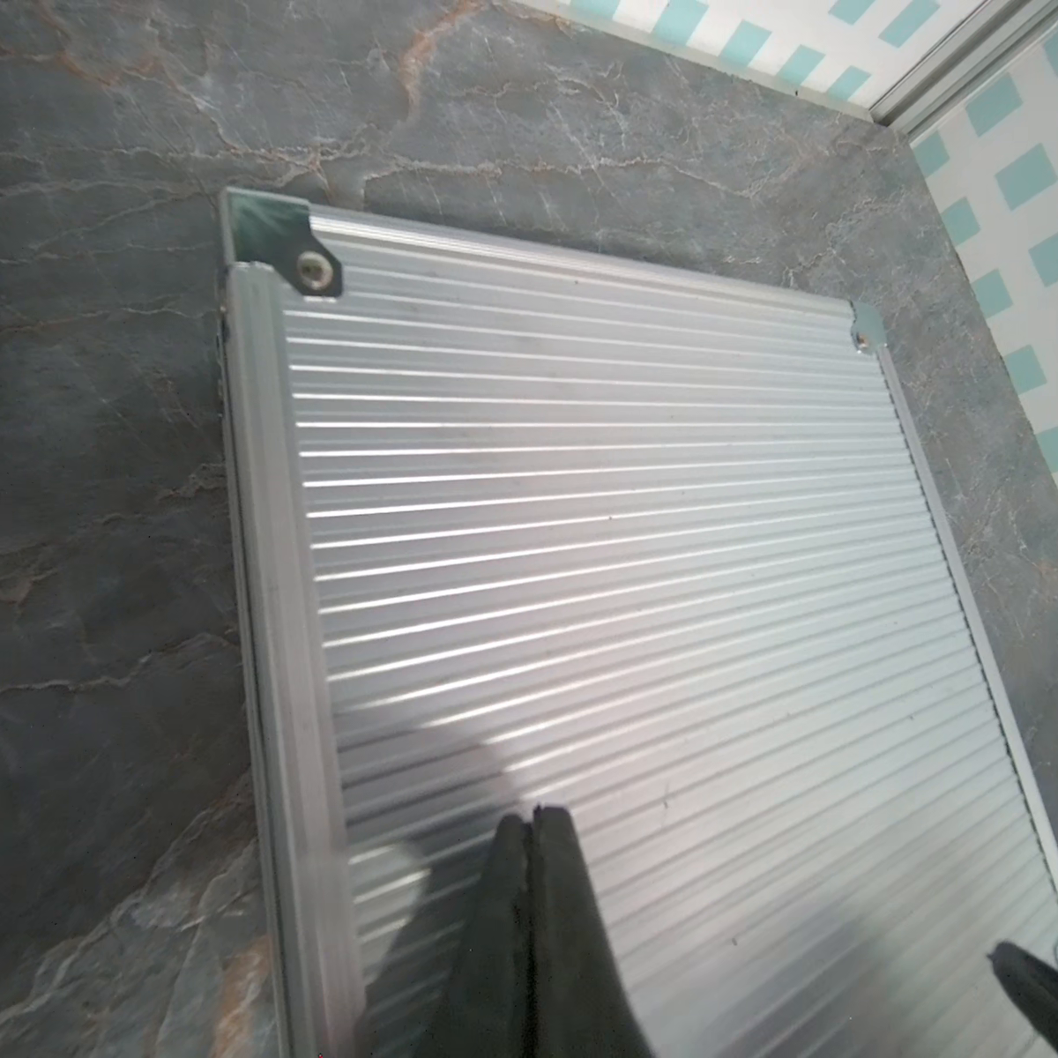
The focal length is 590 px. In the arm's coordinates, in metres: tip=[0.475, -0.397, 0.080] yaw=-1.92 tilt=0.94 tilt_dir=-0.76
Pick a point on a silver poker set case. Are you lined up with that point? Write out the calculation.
Silver poker set case: pixel (636, 550)
Spot straight below the gripper: (405, 816)
Gap right in the picture ≈ 0.030 m
Gap up in the picture ≈ 0.053 m
Picture right, in the arm's axes = (cos(yaw), sin(yaw)) = (cos(-1.92), sin(-1.92)) = (-0.342, -0.940)
Picture up, in the arm's axes = (-sin(yaw), cos(yaw)) = (0.940, -0.342)
Move = gap right · picture right + gap up · picture up = 0.030 · (-0.342, -0.940) + 0.053 · (0.940, -0.342) = (0.040, -0.046) m
Goal = tip + move = (0.475, -0.397) + (0.040, -0.046) = (0.515, -0.443) m
Length of the move = √(0.040² + (-0.046)²) = 0.061 m
Lined up (within 0.02 m)? 0.061 ≥ 0.02, so no
